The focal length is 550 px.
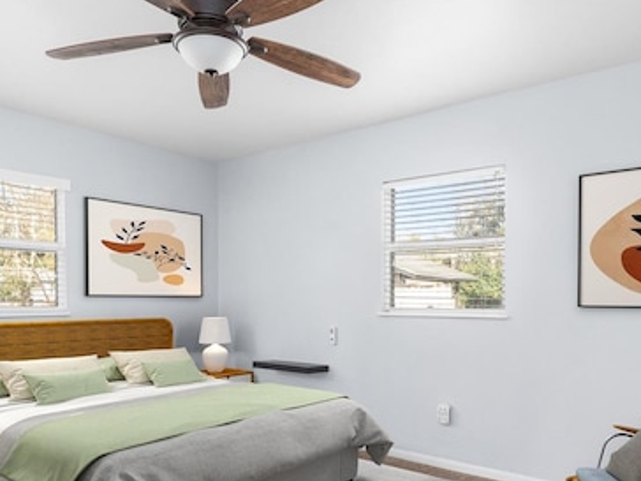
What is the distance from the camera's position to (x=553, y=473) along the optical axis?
338cm

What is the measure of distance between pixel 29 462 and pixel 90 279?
225cm

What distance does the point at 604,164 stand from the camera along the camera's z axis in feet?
11.1

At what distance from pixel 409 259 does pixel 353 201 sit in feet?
2.32

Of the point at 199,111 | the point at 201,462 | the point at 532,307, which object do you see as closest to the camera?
the point at 201,462

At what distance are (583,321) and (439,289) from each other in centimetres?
109

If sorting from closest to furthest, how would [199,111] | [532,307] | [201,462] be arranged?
[201,462], [532,307], [199,111]

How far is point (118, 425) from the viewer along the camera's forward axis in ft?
8.98

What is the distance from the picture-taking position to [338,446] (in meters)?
3.27

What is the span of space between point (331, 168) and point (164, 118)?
141cm

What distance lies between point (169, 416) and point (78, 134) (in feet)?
8.99

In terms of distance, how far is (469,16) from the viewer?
9.22 feet

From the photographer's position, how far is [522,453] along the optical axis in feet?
11.6

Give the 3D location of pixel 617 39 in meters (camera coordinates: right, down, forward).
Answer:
(1.61, -1.08, 3.03)

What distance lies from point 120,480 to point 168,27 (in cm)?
223

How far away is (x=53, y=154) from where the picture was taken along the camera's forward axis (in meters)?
4.48

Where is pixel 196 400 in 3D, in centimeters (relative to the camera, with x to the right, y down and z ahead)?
(-78, 101, 338)

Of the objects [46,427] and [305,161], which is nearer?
[46,427]

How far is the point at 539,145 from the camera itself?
3654 mm

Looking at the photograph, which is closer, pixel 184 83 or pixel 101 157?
pixel 184 83

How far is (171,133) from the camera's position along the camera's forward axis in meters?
4.80

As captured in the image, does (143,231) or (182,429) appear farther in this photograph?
(143,231)

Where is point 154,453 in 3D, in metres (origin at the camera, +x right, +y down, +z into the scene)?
(-0.76, 0.98, 2.46)
